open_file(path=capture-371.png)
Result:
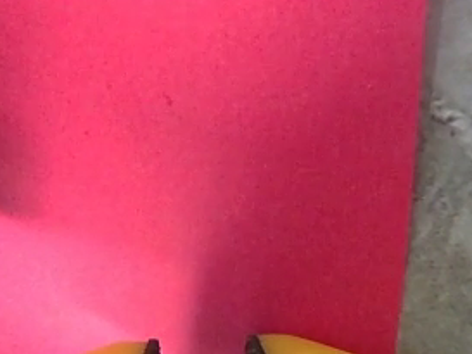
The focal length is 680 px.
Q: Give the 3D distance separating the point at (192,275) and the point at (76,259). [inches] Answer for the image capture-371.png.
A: 0.8 in
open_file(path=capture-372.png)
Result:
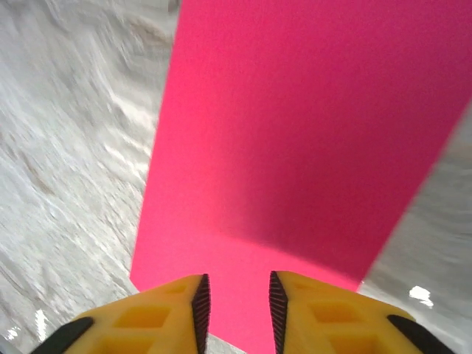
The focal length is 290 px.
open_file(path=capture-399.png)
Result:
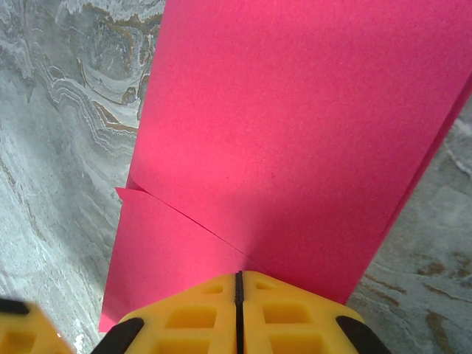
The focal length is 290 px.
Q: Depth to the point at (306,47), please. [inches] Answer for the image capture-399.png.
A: 2.8 in
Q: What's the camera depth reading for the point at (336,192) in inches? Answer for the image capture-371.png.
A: 3.3 in
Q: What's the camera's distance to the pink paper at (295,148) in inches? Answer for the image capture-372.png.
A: 3.9 in
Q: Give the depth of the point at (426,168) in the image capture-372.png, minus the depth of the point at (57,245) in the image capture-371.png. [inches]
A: -0.9 in
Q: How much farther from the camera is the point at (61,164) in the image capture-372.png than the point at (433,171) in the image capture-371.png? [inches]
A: 3.1 in
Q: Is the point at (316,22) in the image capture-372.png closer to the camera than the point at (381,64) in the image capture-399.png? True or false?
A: false
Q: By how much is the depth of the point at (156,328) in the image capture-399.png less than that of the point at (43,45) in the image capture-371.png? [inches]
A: 1.3 in
